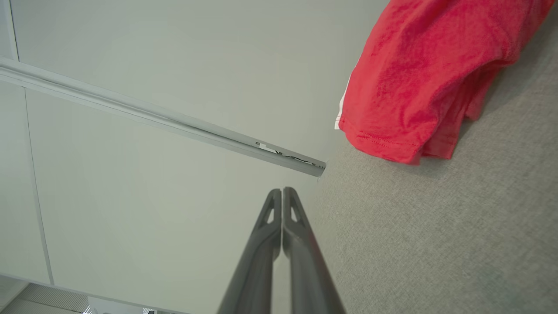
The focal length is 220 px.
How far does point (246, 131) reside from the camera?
0.718m

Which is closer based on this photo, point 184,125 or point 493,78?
point 493,78

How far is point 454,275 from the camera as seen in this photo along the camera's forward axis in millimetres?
139

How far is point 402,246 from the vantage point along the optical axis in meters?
0.183

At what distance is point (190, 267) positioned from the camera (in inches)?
38.36

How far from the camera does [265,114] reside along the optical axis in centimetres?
69.4

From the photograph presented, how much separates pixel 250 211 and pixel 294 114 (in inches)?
16.28

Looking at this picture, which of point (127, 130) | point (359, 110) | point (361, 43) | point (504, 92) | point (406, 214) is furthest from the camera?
point (127, 130)

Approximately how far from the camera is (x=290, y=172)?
2.621ft

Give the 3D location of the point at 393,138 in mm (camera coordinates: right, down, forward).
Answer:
(97, -31, 180)

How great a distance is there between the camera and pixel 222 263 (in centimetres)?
97.5

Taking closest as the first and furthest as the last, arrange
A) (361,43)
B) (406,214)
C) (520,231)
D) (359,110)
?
1. (520,231)
2. (406,214)
3. (359,110)
4. (361,43)

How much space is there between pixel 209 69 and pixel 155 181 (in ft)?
1.473

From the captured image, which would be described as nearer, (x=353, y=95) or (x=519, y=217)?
(x=519, y=217)

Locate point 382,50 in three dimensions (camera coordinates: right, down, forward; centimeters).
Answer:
(9.8, -11.8, 20.1)

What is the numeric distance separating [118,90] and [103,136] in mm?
176

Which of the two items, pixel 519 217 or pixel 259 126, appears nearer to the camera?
pixel 519 217

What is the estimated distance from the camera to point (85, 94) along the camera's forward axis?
640 mm

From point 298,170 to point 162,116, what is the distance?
0.493 meters

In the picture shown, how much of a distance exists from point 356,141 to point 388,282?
0.441 ft

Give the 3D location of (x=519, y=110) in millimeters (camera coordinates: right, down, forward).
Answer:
(154, -42, 130)

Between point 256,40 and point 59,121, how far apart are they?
2.287 ft

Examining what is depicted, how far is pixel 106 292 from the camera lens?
3.367 ft
